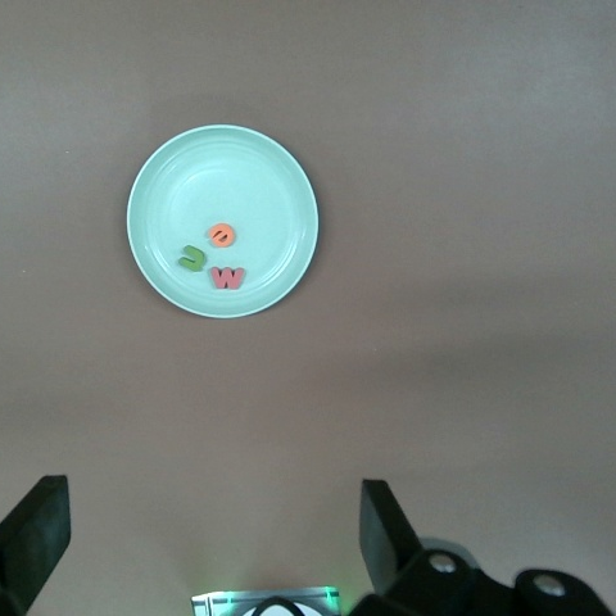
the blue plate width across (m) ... 0.197
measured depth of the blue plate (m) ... 0.524
